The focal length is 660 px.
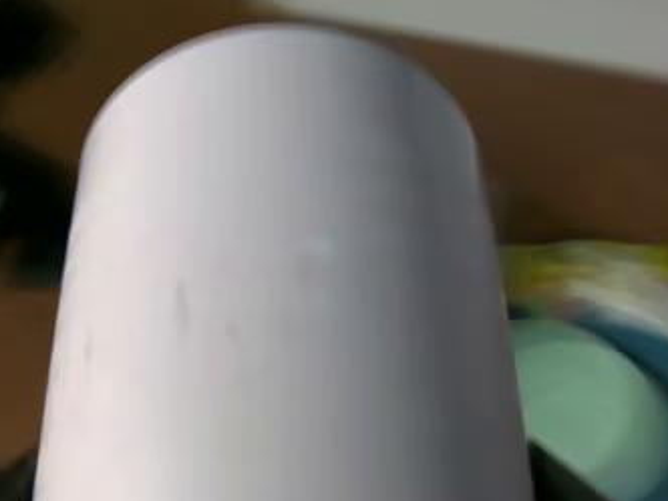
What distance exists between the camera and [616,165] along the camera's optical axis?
0.607 meters

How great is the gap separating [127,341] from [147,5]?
984 mm

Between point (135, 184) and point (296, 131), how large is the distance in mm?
22

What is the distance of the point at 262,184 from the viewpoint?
3.10 inches

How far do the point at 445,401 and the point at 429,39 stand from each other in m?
0.833

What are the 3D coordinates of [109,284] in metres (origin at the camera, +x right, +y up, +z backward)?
(-0.028, -0.004, -0.078)

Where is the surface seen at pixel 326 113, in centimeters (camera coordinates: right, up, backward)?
(-0.1, 1.8, -8.5)

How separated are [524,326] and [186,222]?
0.431 m

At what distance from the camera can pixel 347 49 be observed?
0.092 meters

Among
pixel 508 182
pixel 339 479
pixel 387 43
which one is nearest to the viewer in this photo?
pixel 339 479

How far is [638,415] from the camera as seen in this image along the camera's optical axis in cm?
42.8

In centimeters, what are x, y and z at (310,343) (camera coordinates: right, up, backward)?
(-0.3, -1.0, -7.1)

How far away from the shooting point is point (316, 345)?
0.233 ft

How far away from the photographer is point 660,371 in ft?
1.434

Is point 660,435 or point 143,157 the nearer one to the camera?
point 143,157

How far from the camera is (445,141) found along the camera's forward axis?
0.310 ft

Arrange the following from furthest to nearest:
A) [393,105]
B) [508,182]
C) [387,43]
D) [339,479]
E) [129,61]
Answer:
[129,61] → [387,43] → [508,182] → [393,105] → [339,479]

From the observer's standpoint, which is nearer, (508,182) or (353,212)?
(353,212)

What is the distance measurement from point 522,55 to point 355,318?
751 millimetres

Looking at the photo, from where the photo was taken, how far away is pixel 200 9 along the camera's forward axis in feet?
3.263

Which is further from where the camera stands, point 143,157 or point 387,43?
point 387,43

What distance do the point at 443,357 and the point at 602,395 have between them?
0.421 metres

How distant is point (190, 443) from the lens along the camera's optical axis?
0.217 feet
